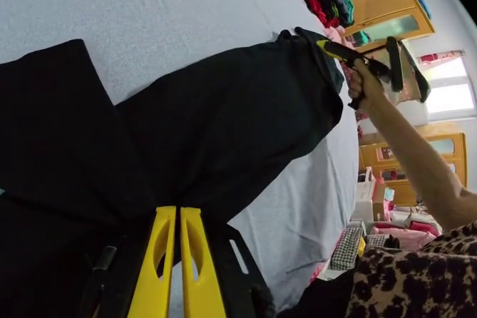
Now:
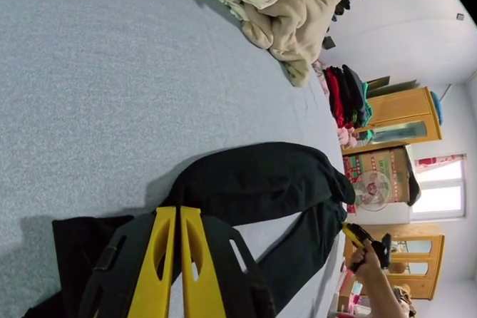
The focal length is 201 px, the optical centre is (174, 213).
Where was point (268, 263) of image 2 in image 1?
[233, 69]
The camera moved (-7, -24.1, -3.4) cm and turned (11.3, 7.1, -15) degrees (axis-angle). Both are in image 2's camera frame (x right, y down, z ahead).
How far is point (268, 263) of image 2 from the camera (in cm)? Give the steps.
In image 1: (233, 69)
Lens distortion: too large to triangulate
Depth by eye: about 35.0 cm
